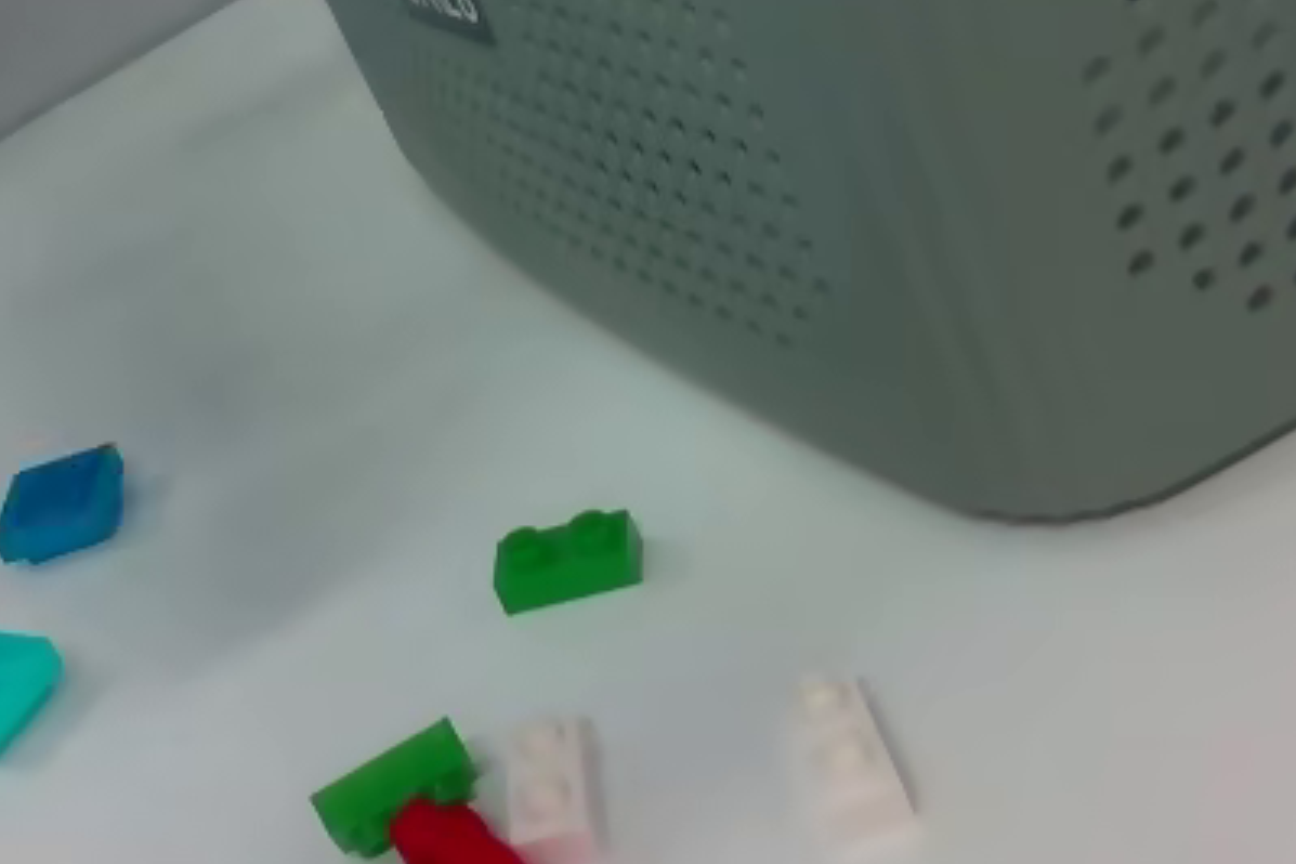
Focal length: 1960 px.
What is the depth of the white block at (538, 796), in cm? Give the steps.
Physical span: about 1.6 cm
Edge pixels: (507, 800), (592, 791)
Span in the image = sqrt((592 - 507)^2 + (800 - 791)^2) = 85 px
Depth = focal length * physical span / span in the image = 1960 * 1.6 / 85 = 36.9 cm
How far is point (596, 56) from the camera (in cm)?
41.1
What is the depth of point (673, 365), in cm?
47.6
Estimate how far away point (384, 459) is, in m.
0.513
